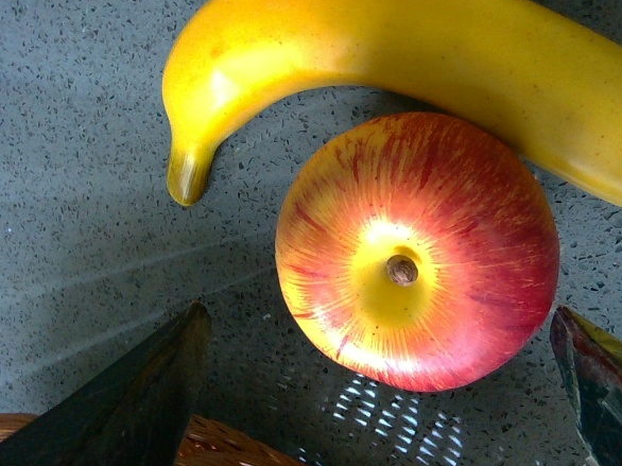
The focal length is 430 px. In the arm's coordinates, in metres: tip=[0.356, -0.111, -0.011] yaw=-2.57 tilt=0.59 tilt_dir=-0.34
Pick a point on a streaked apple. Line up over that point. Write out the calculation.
Streaked apple: at (416, 253)
Going straight down, the gripper lands at: (377, 317)
Offset right in the picture ≈ 0.009 m
Offset up in the picture ≈ 0.017 m
Picture right, in the arm's axes = (cos(yaw), sin(yaw)) = (cos(-2.57), sin(-2.57)) = (-0.841, -0.541)
Picture up, in the arm's axes = (-sin(yaw), cos(yaw)) = (0.541, -0.841)
Move = offset right * picture right + offset up * picture up = 0.009 * (-0.841, -0.541) + 0.017 * (0.541, -0.841) = (0.002, -0.019) m
Target = tip + move = (0.356, -0.111) + (0.002, -0.019) = (0.358, -0.130) m
Distance to move = sqrt(0.002^2 + (-0.019)^2) = 0.019 m
Lined up to begin with (within 0.02 m)? 0.019 < 0.02, so yes
